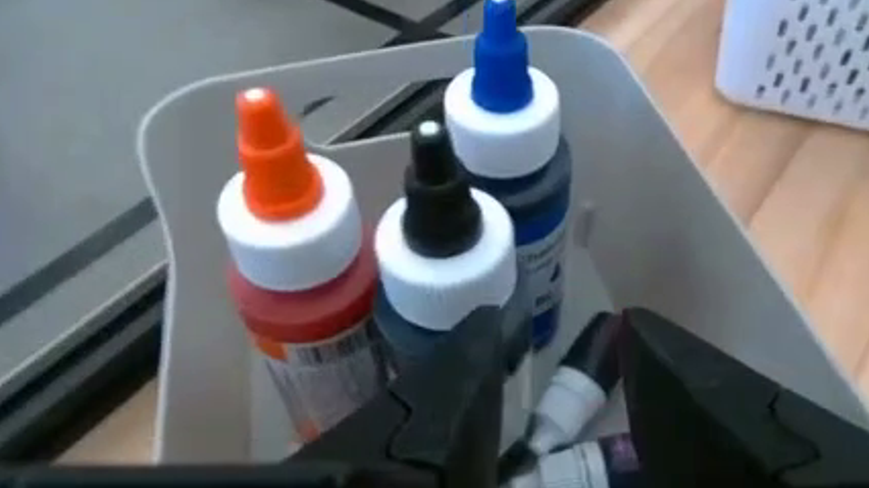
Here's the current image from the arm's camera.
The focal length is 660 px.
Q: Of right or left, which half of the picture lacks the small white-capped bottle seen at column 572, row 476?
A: Left.
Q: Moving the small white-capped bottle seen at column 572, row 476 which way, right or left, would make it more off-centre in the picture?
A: Right.
